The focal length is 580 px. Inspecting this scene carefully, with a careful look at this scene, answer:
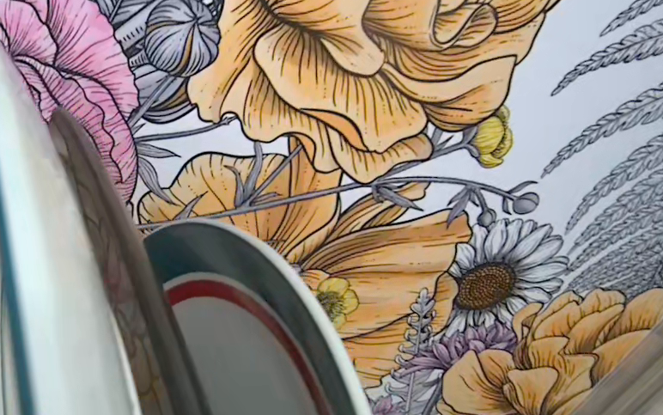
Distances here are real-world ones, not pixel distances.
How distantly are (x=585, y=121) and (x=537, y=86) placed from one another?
0.178 feet

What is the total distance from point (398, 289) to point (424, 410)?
0.18 meters

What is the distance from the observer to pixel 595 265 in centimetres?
61.4

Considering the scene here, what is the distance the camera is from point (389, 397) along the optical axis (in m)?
0.64

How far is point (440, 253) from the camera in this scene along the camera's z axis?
1.811 feet

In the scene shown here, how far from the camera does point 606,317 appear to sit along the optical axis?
66.0cm

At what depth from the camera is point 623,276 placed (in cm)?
63.2

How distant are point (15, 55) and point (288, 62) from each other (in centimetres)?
18.7

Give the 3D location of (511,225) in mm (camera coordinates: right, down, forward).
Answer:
(137, 16, 559)

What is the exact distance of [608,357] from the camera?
69.7 centimetres

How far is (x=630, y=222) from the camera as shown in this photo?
0.59m

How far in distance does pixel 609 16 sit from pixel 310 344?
0.39m

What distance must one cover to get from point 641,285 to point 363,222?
283 millimetres

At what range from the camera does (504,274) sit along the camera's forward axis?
58.8cm

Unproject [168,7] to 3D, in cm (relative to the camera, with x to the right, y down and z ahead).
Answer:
(-10.6, -12.2, 36.7)

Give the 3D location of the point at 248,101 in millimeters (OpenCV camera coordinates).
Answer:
(-62, -70, 420)

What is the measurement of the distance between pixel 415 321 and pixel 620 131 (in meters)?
0.21

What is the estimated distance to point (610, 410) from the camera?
0.71 m
